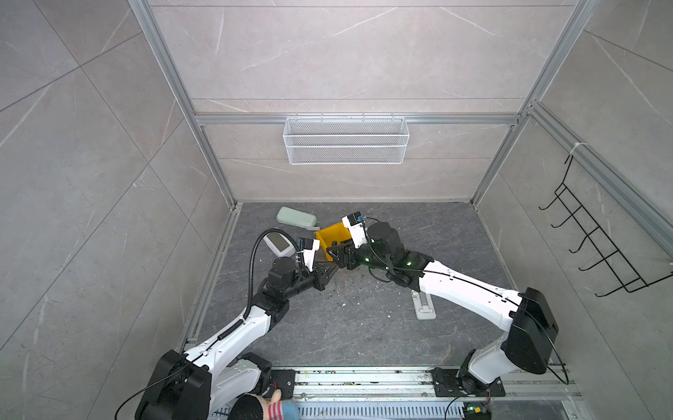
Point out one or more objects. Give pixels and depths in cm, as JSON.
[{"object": "pale green pouch", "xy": [298, 218], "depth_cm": 113.1}]
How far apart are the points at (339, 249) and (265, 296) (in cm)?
22.0
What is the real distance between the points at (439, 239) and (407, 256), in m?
0.56
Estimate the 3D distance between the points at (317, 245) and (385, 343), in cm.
40.0
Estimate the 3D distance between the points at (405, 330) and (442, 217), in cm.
56.7
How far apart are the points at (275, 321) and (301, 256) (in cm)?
17.3
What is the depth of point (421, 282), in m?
0.55
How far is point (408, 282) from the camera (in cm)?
56.9
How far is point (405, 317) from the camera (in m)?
0.88
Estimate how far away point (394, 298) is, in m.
0.93
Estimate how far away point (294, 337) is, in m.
0.84
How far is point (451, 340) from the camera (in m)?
0.83
